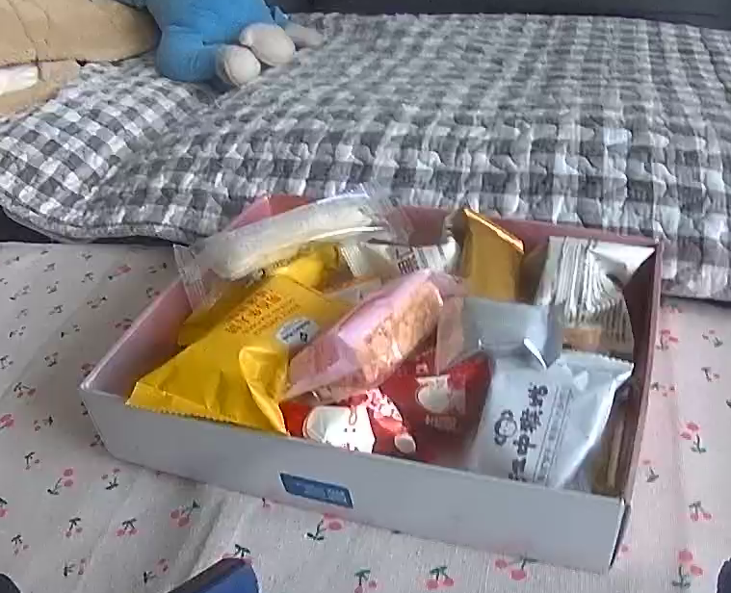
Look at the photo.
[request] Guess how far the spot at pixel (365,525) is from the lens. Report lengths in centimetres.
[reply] It's about 29.2 centimetres away.
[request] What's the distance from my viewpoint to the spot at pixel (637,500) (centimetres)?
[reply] That's 28.6 centimetres.
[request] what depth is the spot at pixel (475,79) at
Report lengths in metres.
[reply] It's about 0.609 metres away.
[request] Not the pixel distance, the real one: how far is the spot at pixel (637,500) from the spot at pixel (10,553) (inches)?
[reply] Looks like 11.8 inches.
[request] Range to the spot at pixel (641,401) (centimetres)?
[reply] Its depth is about 27.6 centimetres.
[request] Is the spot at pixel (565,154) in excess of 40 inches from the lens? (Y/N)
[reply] N
